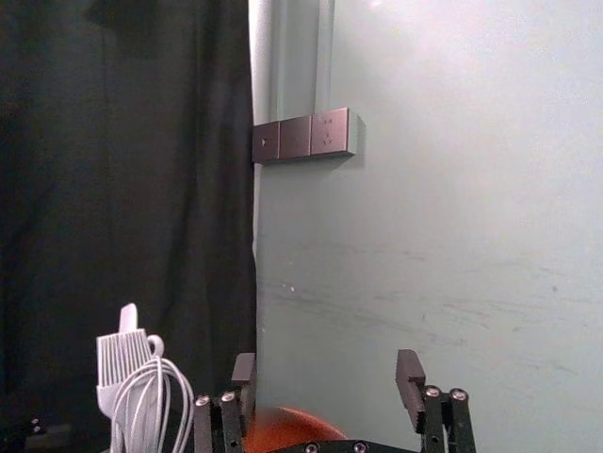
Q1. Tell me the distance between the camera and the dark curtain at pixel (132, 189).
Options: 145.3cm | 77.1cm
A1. 77.1cm

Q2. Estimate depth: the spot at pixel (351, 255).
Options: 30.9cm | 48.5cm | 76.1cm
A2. 76.1cm

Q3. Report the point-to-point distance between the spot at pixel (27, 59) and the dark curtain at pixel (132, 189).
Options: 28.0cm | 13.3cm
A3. 28.0cm

